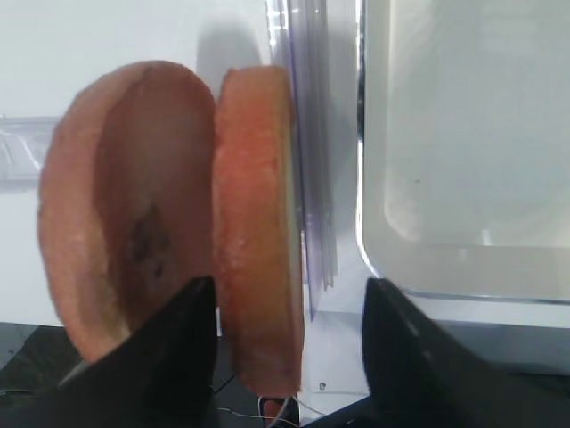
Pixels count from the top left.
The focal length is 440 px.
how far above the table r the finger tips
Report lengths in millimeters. The tips are 77 mm up.
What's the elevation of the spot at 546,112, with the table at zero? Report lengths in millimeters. It's 0 mm up.
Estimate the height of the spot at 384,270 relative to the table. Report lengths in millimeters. Its height is 18 mm.
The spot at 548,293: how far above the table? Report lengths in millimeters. It's 21 mm up.
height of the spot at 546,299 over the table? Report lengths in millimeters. Its height is 24 mm.
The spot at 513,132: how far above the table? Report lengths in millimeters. Its height is 0 mm.
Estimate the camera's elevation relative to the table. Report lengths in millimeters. The camera is at 169 mm.
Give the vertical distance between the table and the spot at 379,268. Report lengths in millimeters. It's 19 mm up.
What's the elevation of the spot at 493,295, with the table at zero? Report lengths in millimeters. It's 23 mm up.
